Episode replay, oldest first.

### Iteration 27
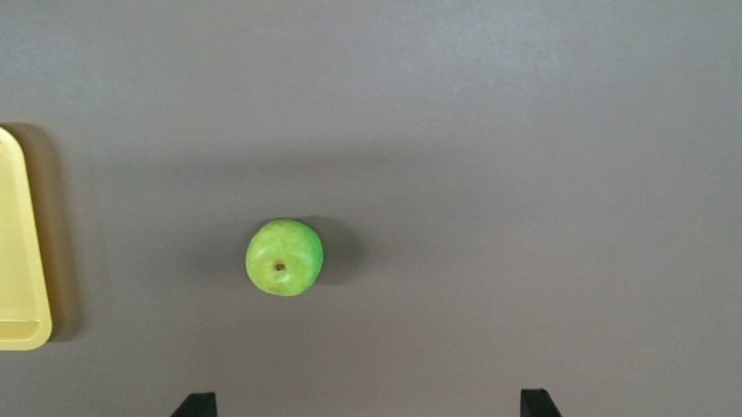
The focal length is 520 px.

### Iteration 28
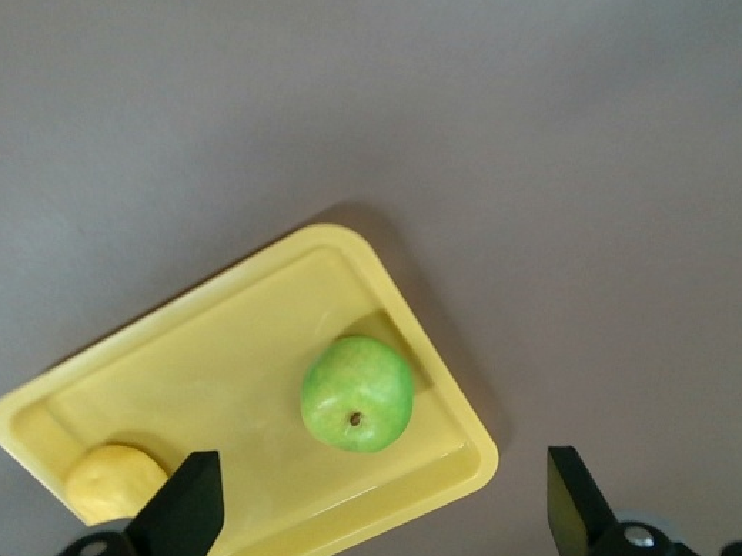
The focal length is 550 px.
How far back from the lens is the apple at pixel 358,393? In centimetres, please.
approximately 37.0 cm
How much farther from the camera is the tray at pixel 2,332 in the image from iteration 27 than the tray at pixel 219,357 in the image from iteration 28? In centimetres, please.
17.0 cm
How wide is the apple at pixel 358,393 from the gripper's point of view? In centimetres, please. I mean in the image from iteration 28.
approximately 7.8 cm
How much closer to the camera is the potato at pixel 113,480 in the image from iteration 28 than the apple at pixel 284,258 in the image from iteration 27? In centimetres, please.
10.5 cm
